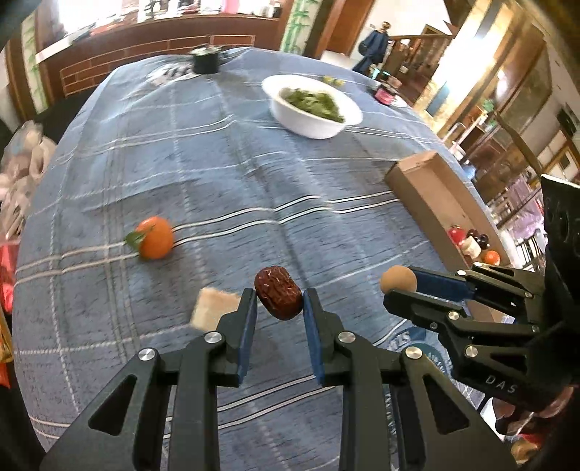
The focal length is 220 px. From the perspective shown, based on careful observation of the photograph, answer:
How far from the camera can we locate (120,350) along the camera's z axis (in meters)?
0.125

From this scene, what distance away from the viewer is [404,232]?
0.258 metres

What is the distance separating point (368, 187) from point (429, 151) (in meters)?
0.194

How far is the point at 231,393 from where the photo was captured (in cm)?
13.5

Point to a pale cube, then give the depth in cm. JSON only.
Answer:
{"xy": [214, 306], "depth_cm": 14.1}

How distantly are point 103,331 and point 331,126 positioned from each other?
1.096ft

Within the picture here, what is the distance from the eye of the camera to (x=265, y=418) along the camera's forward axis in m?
0.129

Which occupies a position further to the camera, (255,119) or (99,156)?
(255,119)

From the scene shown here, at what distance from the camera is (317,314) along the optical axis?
0.095m

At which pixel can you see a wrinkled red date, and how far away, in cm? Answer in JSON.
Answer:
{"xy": [278, 296], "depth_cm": 11.6}

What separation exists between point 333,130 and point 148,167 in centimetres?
24.4

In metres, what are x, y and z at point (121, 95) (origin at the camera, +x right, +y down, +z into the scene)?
(-0.279, -0.253, 0.262)

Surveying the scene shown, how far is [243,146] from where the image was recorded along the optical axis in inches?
10.06

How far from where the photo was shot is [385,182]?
29.8 centimetres

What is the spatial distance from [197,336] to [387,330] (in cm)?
17.3

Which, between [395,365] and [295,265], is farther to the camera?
[295,265]

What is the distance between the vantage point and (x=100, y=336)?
0.123 m

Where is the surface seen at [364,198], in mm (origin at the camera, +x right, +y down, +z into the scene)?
(109, -50, 268)

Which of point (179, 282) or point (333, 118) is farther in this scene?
point (333, 118)
